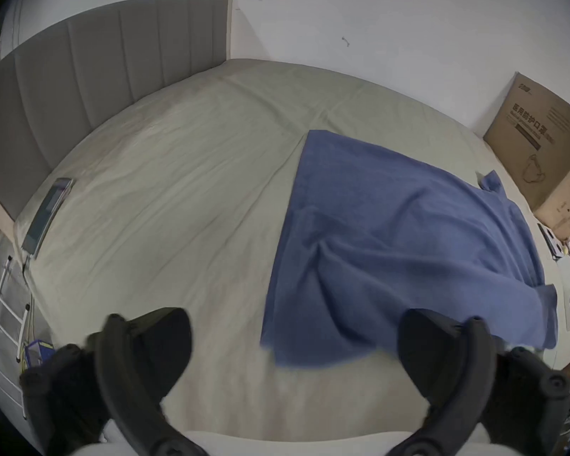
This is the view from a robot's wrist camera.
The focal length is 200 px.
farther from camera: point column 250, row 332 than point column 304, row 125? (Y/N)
N.
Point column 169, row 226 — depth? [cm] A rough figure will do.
21 centimeters.
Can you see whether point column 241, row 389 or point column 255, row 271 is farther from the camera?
Point column 255, row 271.
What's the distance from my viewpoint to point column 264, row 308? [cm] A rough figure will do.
17 centimeters.
